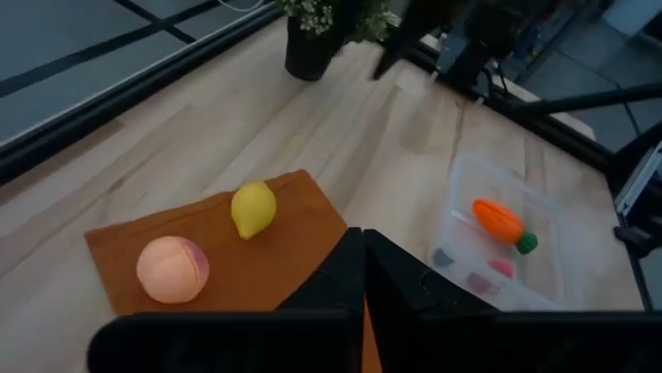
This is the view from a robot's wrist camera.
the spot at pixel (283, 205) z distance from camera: 0.370 meters
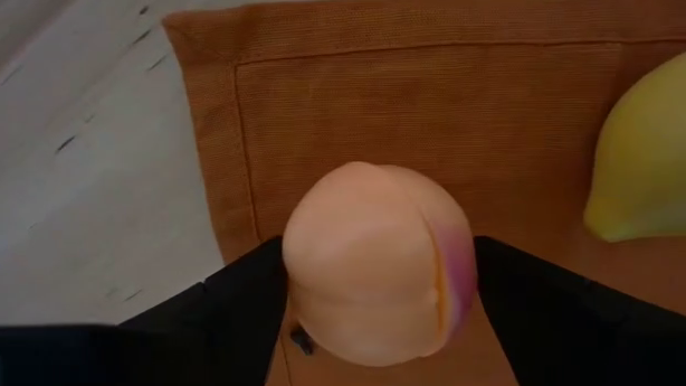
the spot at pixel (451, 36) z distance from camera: 0.099 meters
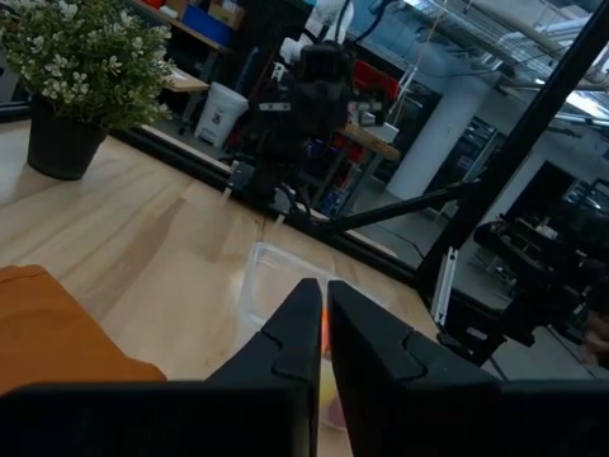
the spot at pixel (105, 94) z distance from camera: 0.424 meters
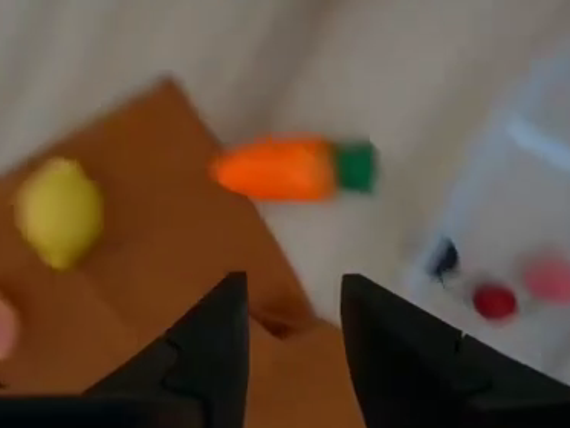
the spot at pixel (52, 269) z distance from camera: 0.298 meters
